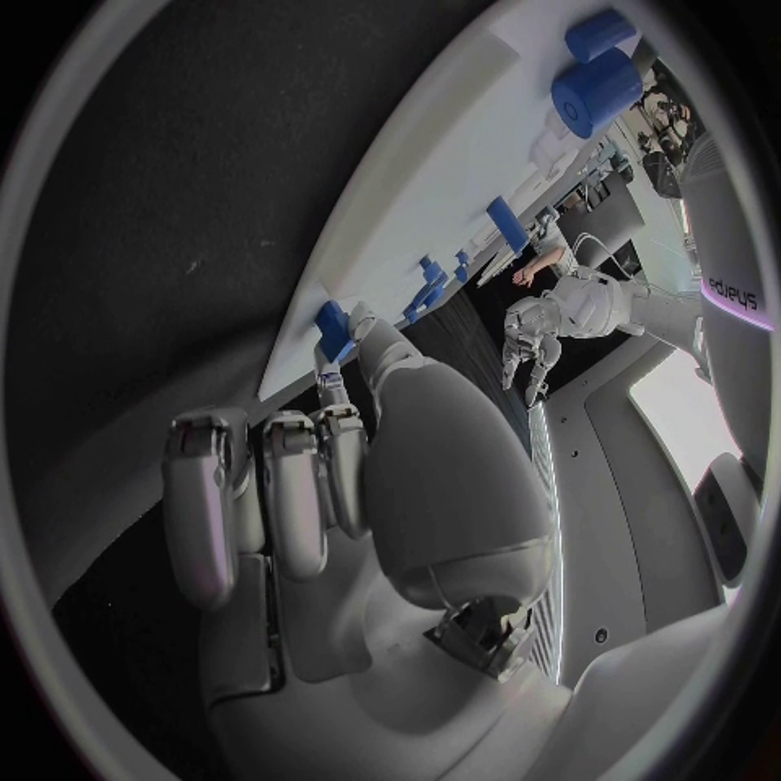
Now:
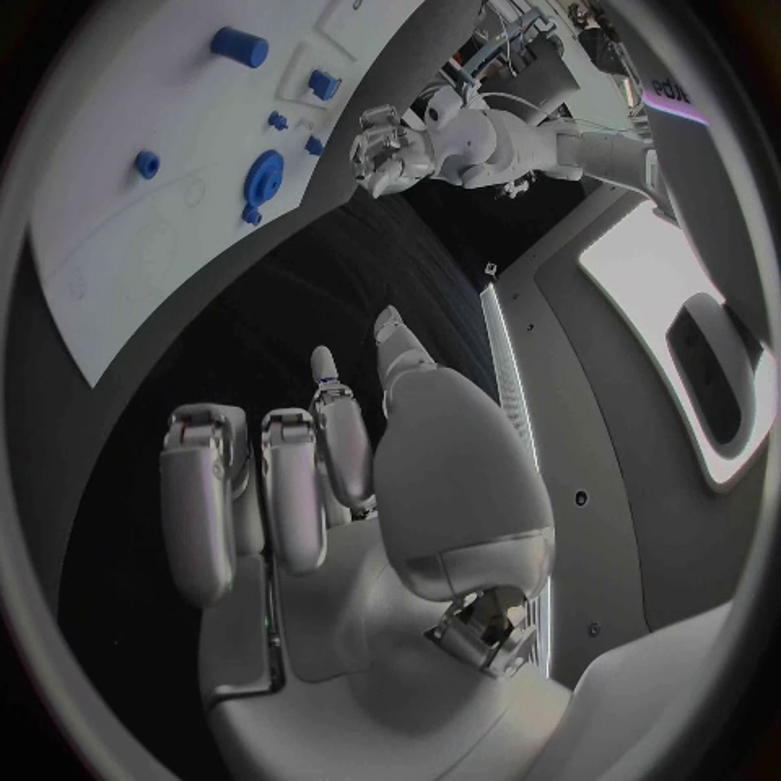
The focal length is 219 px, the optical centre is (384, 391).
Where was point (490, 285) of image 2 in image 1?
[540, 403]
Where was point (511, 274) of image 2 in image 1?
[562, 396]
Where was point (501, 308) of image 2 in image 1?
[548, 429]
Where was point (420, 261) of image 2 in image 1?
[481, 369]
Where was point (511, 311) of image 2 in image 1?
[558, 434]
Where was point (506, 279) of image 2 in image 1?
[557, 400]
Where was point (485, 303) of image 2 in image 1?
[532, 419]
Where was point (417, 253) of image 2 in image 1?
[479, 360]
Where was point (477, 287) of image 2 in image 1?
[527, 403]
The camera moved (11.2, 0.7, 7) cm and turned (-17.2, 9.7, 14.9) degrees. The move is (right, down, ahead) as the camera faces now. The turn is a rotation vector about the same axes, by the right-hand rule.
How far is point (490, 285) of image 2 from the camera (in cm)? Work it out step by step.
Same point in image 1: (540, 403)
Lens distortion: too large to triangulate
Estimated depth ≈ 300.4 cm
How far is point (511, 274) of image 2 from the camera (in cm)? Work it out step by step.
Same point in image 1: (562, 396)
Lens distortion: too large to triangulate
Estimated depth ≈ 270.2 cm
